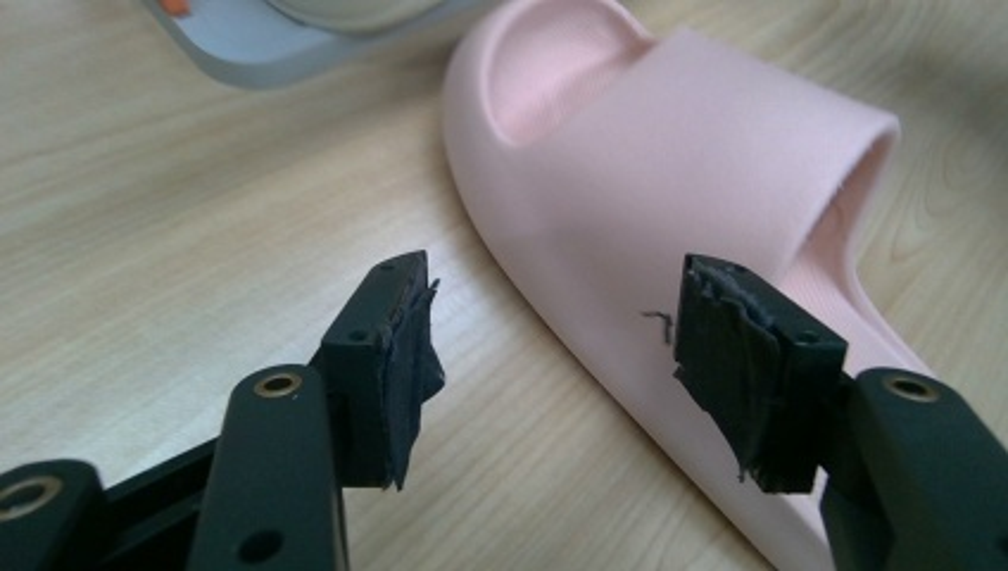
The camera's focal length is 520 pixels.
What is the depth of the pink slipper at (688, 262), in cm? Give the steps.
True size ≈ 10.6 cm
Opposite edges: (583, 363), (856, 102)
Size in pixels = √((856 - 583)² + (363 - 102)²) = 378 px
Depth = focal length × true size / size in pixels = 520 × 10.6 / 378 = 14.6 cm
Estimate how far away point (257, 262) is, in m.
0.161
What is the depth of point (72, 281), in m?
0.145
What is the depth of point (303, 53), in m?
0.187
